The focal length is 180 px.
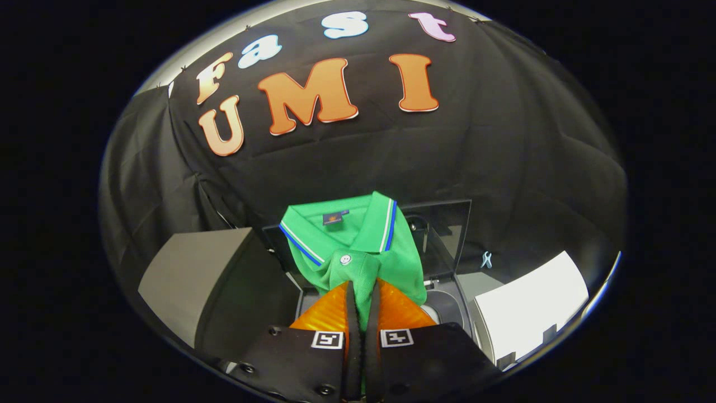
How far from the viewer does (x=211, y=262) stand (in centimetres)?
23.6

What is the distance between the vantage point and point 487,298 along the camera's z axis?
344 mm

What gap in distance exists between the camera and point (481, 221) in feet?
2.847

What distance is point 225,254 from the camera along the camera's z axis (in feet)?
0.836

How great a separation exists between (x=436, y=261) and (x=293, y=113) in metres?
0.812

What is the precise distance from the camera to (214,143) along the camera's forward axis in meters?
0.713

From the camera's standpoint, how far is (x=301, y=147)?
2.460ft

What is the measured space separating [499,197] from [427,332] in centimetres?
99.7

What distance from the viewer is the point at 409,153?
0.740 meters

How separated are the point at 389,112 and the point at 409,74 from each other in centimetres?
22.8

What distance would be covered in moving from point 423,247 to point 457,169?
1.987 ft

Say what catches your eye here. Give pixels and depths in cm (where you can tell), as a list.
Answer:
- small light blue clip [486, 259]: 97.2 cm
- green polo shirt [358, 245]
- white flat panel [531, 310]
- washing machine [447, 305]: 33.8 cm

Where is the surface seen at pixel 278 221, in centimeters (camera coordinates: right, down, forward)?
(-49.5, 8.3, 101.4)

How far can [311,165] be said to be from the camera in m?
0.800

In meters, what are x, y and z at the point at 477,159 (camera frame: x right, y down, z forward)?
(0.543, -0.266, 0.712)

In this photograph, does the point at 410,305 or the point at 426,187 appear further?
the point at 426,187

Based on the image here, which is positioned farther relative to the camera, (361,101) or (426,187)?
(426,187)

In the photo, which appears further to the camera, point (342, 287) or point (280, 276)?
point (280, 276)
